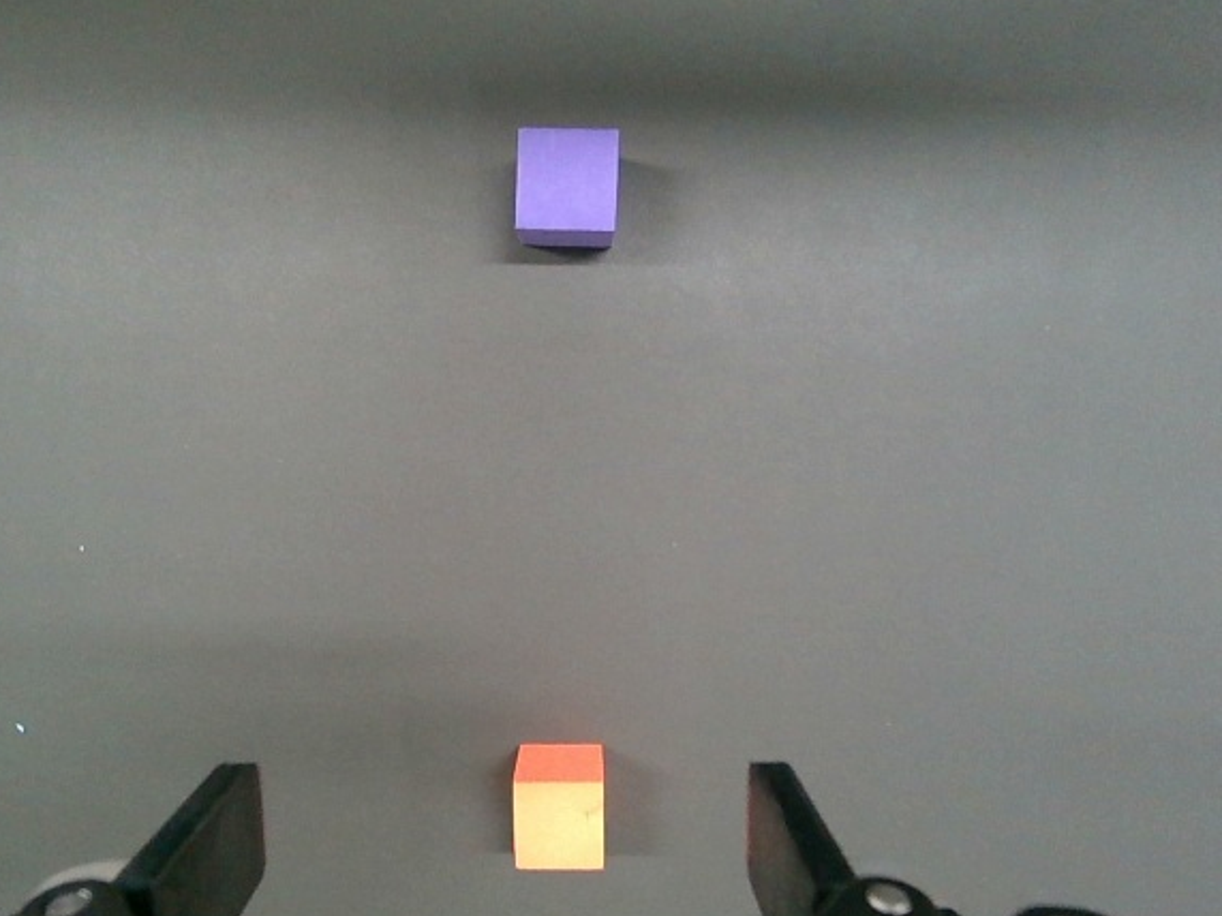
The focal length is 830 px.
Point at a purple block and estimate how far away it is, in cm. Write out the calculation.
Location: (568, 165)
Edge pixels: (567, 129), (567, 245)
Apparent size = 245 − 129 = 116 px
True size ≈ 6.8 cm
Distance = focal length × true size ÷ apparent size = 830 × 6.8 ÷ 116 = 48.7 cm
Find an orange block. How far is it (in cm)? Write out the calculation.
Location: (559, 775)
Edge pixels: (559, 745), (559, 869)
Apparent size = 869 − 745 = 124 px
True size ≈ 8.2 cm
Distance = focal length × true size ÷ apparent size = 830 × 8.2 ÷ 124 = 54.9 cm
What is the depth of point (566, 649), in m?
0.597
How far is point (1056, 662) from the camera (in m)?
0.581
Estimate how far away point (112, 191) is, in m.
0.572
